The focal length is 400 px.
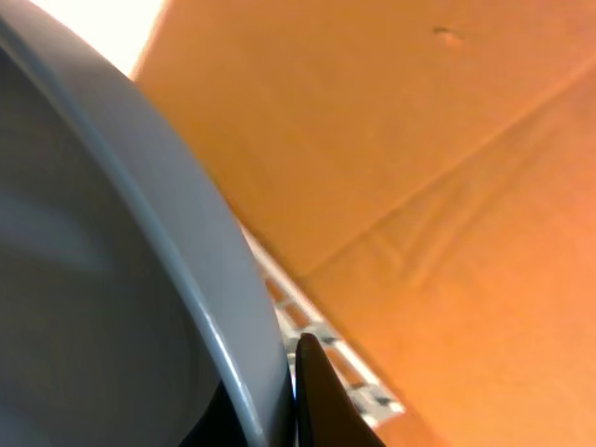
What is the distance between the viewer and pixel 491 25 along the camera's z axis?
379 mm

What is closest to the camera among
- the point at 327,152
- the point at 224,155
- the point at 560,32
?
the point at 560,32

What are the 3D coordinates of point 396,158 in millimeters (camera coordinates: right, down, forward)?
(114, -75, 470)

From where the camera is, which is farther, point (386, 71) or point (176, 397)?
point (386, 71)

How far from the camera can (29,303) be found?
0.13m

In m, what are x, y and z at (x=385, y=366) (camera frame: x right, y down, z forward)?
(0.130, 0.214, 0.607)

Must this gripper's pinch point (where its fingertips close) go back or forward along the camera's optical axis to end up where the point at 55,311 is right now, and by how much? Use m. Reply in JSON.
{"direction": "forward", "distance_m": 0.030}

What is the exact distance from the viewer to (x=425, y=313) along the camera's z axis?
1.774 feet

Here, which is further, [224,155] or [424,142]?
[224,155]

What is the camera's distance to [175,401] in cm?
11.8

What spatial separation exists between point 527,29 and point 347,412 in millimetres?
418

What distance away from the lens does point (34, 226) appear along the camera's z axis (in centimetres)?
11.6

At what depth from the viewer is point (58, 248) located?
11.6cm

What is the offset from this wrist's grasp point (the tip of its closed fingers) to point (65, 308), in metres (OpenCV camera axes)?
(-0.070, -0.008, 0.029)

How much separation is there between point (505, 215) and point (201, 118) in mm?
410

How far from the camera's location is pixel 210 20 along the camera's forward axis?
0.51m

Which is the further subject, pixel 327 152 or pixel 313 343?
pixel 327 152

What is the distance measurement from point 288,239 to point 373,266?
12.7 centimetres

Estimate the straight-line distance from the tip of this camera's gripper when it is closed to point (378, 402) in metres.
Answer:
0.42

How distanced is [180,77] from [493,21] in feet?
1.30

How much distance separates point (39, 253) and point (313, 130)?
41.4cm

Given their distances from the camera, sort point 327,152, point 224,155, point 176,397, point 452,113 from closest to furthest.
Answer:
point 176,397
point 452,113
point 327,152
point 224,155

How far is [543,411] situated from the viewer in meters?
0.52

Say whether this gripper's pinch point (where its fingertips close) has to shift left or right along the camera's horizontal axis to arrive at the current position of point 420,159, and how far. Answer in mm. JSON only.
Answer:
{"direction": "right", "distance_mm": 141}

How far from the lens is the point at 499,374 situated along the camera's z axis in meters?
0.53

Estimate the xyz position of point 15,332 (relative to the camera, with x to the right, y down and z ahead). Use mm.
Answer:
(-97, 37, 133)

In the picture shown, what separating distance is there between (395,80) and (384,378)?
43.0 cm
